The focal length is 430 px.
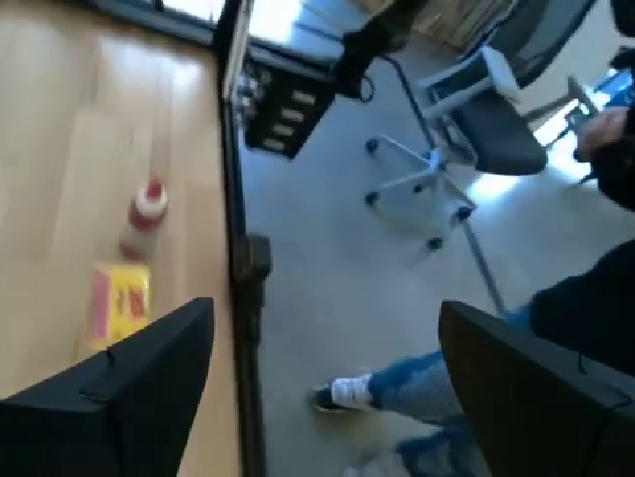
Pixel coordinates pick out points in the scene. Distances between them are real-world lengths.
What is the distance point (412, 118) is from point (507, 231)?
2.974 feet

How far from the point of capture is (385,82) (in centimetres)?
291.0

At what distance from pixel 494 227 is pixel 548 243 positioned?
484 mm

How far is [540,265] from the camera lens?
2.58m

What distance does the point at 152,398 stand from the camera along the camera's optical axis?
0.227 feet

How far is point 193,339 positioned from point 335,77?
812mm

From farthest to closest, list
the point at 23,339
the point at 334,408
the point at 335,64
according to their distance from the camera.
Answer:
the point at 334,408 → the point at 335,64 → the point at 23,339

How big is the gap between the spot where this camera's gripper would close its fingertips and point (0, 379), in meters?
0.36

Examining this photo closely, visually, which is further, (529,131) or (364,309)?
(529,131)

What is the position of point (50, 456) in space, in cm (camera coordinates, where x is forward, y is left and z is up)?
(4.4, 2.9, -2.4)

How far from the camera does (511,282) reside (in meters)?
2.32

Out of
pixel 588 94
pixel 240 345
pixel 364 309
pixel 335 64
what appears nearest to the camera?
pixel 240 345

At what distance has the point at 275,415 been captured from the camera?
4.233 ft

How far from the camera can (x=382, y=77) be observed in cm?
292.6

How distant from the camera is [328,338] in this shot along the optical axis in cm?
154.1

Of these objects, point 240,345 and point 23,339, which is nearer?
point 23,339

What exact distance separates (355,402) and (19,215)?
1079mm

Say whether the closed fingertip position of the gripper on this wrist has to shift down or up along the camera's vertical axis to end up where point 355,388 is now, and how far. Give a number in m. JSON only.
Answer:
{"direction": "down", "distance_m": 0.424}

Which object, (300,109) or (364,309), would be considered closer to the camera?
(300,109)

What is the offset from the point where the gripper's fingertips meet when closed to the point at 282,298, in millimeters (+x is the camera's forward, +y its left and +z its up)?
(1421, 130, -196)

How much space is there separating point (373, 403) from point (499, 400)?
1221 millimetres

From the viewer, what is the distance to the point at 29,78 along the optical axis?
510 millimetres

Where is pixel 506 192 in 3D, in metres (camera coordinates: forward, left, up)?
(2.849, -1.207, 0.293)

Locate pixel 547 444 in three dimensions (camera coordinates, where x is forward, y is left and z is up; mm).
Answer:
(71, -37, -33)

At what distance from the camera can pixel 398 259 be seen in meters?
1.98

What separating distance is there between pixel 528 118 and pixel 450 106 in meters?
0.54

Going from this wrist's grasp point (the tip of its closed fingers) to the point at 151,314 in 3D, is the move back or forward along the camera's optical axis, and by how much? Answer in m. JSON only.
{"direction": "forward", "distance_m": 0.322}
